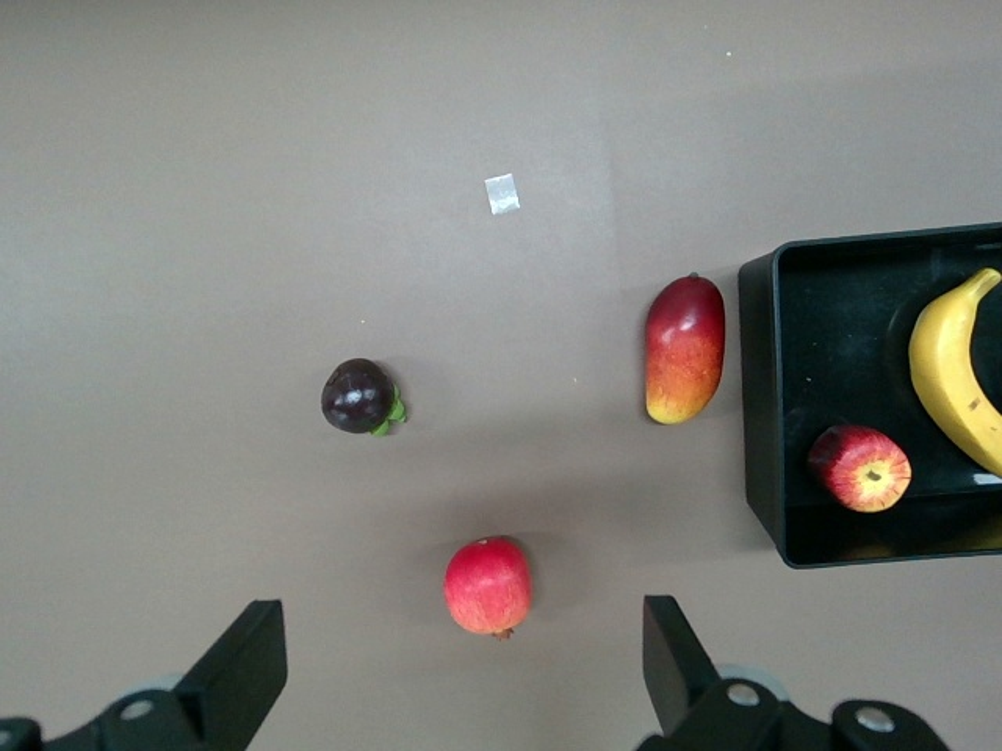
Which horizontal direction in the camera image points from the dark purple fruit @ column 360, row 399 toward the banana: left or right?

Right

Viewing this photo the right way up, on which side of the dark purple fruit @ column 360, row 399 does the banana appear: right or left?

Right

